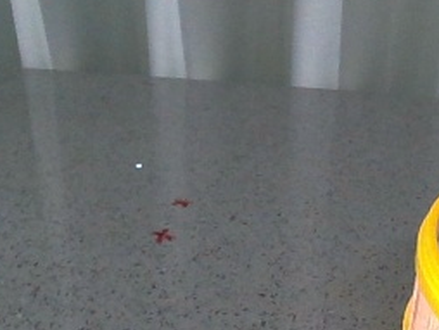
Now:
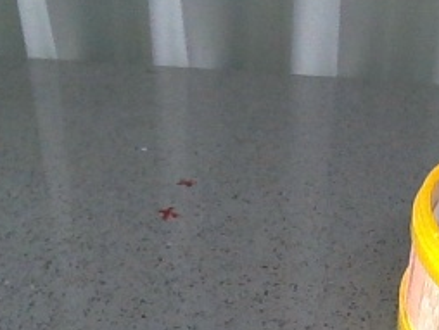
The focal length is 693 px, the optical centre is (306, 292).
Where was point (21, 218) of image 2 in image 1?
[10, 240]
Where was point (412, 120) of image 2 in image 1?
[414, 135]
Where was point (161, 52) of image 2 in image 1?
[159, 63]
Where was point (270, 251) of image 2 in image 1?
[268, 277]
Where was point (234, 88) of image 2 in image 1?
[232, 101]
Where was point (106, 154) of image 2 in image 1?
[100, 171]
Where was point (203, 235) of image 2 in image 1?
[198, 260]
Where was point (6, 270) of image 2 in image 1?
out of view
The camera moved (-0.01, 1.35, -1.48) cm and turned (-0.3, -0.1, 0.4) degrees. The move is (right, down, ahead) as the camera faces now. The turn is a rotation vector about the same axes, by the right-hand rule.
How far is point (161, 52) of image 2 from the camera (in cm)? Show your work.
Same point in image 1: (159, 63)
Lens distortion: small
Without the rotation = (159, 63) rotated by (0.3, 0.1, -0.4) degrees = (158, 60)
Parallax in y = 60 - 52 = 8 px, too small to triangulate
Depth ~ 73.1 cm
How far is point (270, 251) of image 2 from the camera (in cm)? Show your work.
Same point in image 1: (268, 277)
Lens distortion: small
Without the rotation = (268, 277) rotated by (0.3, 0.1, -0.4) degrees = (269, 274)
Parallax in y = 274 - 251 = 23 px
Pixels from centre = 274 - 292 = -18 px
Depth = (focal length * move down - pixels from centre * move ahead) / parallax = (693 * 1.35 - (-18) * (-1.48)) / 23 = (935.55 - 26.64) / 23 = 908.91 / 23 = 39.5 cm
